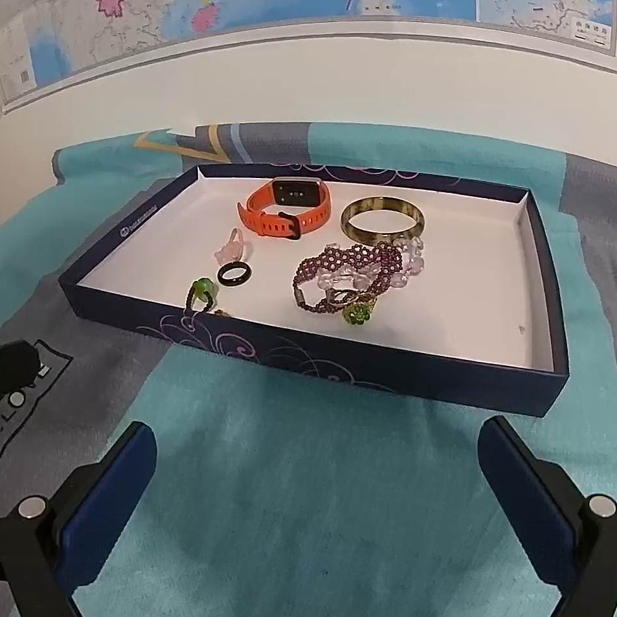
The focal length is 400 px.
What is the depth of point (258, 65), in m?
0.35
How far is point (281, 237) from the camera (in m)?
0.29
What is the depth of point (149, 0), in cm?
32.4
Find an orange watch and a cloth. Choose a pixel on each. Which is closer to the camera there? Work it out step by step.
Orange watch: pixel (311, 194), depth ≈ 31.0 cm
Cloth: pixel (318, 542), depth ≈ 13.3 cm
Comparison: 13.3 < 31.0
Closer to the camera: cloth
